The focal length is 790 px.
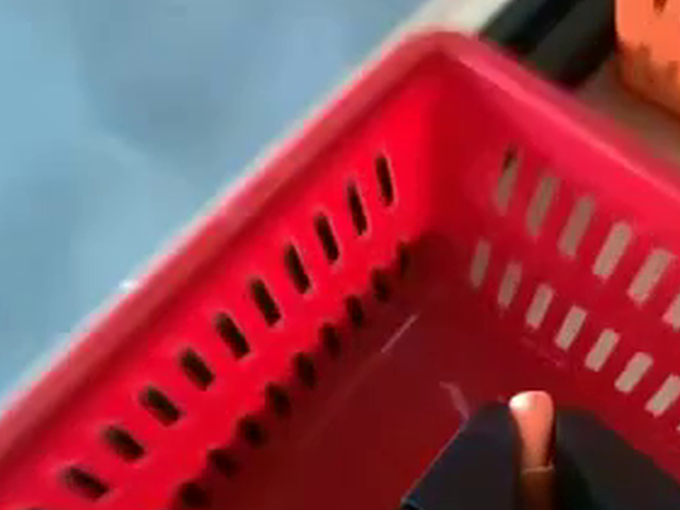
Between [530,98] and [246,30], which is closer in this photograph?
[530,98]

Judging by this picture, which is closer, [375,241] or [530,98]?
[530,98]

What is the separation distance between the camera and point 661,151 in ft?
0.567

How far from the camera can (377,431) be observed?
0.147 metres

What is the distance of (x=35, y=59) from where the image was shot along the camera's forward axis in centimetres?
84.4

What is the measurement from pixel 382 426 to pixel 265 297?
39 millimetres

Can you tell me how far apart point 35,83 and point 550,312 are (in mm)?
782

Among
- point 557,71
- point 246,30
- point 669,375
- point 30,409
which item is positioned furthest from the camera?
point 246,30

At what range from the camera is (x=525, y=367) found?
5.80 inches

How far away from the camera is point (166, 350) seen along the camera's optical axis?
0.368 ft

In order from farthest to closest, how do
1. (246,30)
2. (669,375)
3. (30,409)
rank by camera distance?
(246,30)
(669,375)
(30,409)

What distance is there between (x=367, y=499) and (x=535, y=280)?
0.050 m

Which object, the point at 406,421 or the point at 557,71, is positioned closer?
the point at 406,421

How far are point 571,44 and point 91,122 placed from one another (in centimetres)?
68.7

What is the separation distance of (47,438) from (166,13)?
808 mm

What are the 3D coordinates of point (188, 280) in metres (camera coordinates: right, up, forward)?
(-0.020, -0.004, 0.109)

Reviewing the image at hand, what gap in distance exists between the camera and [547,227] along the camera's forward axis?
12.9 cm

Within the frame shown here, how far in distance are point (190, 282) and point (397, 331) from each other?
55 mm

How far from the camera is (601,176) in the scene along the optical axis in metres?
0.114

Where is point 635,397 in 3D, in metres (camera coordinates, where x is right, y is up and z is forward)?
(0.055, -0.026, 0.139)

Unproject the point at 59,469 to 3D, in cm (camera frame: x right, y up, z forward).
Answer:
(-3.6, -2.9, 10.9)

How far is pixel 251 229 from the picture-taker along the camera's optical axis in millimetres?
113

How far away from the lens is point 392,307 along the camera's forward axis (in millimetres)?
152
